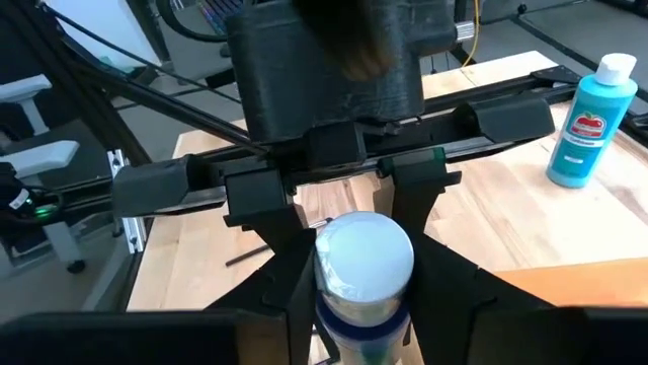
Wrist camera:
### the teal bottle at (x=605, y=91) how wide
2.1in

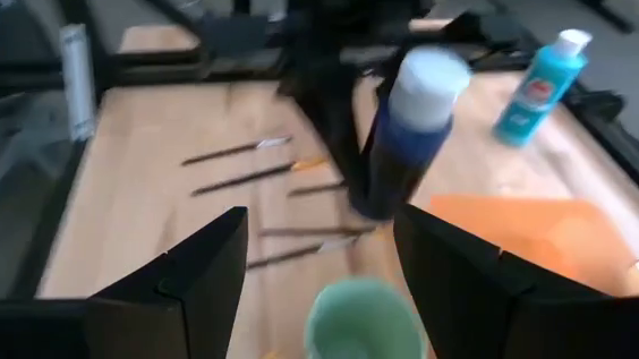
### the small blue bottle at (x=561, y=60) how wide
2.0in

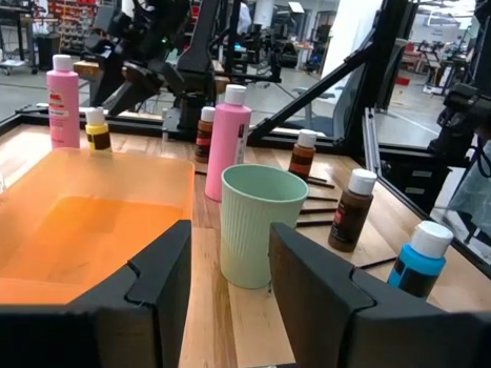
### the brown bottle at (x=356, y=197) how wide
1.4in

